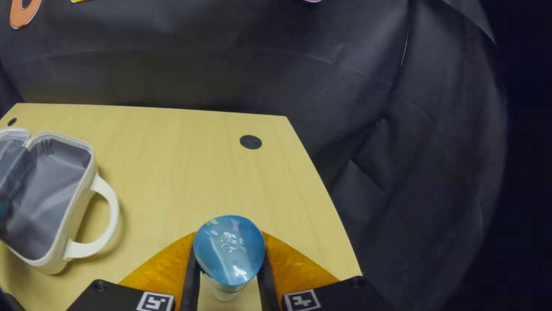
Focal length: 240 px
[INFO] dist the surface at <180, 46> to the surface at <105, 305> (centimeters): 64.8
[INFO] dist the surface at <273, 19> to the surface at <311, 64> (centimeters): 18.4
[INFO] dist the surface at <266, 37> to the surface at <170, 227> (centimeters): 55.9
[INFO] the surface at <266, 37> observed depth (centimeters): 57.4
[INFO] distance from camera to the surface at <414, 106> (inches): 28.3
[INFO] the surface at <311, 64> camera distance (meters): 0.655
